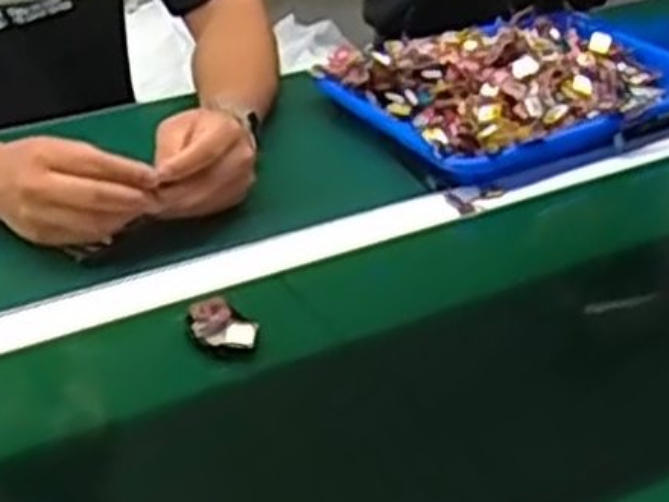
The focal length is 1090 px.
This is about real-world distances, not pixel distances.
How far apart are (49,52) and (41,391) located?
14.94 inches

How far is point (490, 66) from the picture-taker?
1010 millimetres

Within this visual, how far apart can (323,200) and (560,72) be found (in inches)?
10.31

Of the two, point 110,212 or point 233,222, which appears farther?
point 233,222

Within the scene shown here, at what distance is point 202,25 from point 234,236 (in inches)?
10.80

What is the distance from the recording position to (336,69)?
1.028 metres

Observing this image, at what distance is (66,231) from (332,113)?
1.019 feet

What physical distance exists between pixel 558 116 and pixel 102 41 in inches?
18.43

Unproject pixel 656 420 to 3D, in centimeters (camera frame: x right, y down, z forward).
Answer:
(50.2, 26.4, 166.5)

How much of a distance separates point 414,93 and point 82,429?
55.8 centimetres

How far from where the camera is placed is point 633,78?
3.461ft

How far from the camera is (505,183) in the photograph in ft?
2.975

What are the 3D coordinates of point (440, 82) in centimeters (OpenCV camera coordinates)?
(9.6, -15.1, 99.9)

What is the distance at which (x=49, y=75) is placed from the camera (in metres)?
1.100

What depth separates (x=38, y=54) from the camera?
1.083m

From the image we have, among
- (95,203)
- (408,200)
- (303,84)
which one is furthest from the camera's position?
(303,84)

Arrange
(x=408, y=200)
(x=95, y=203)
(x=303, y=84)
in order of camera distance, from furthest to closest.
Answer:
(x=303, y=84) → (x=408, y=200) → (x=95, y=203)

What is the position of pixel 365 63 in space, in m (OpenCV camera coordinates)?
(0.029, -0.170, 1.012)

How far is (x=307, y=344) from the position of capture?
74.0 centimetres

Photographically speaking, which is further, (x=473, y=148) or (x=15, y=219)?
(x=473, y=148)

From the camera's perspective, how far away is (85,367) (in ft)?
4.076

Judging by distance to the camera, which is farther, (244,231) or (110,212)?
(244,231)

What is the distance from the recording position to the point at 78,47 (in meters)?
1.109
